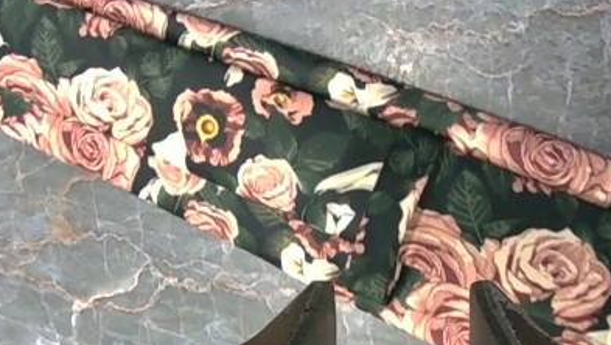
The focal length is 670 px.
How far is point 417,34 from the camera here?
178 millimetres

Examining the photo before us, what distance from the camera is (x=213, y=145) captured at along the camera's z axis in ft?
0.649

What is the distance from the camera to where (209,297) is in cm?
22.3

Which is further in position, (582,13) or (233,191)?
(233,191)

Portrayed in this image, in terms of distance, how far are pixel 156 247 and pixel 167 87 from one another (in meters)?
0.056

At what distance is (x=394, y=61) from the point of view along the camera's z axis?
0.182 meters

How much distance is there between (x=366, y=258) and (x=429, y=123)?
3.9 centimetres

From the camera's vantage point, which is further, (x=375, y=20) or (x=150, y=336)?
(x=150, y=336)

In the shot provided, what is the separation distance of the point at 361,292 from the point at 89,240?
4.17 inches

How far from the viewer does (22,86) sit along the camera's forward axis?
0.736 feet

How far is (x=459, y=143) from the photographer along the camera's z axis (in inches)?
6.79

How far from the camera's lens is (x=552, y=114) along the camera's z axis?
0.166 metres

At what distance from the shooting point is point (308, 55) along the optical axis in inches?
7.50

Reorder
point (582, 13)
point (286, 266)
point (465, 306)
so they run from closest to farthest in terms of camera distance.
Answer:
point (582, 13) → point (465, 306) → point (286, 266)

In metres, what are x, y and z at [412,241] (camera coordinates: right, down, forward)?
(0.029, 0.018, 0.176)

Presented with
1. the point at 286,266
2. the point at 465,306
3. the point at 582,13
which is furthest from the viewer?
the point at 286,266

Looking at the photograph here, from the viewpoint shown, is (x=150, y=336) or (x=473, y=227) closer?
(x=473, y=227)

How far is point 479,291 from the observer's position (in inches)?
5.16

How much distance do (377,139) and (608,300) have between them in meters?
0.072

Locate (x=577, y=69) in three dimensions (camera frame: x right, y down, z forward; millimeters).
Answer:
(68, -26, 161)

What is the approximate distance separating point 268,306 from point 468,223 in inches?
2.98

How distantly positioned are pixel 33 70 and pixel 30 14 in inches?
0.65

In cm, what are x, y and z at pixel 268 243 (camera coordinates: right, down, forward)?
(-1.0, 2.1, 20.2)
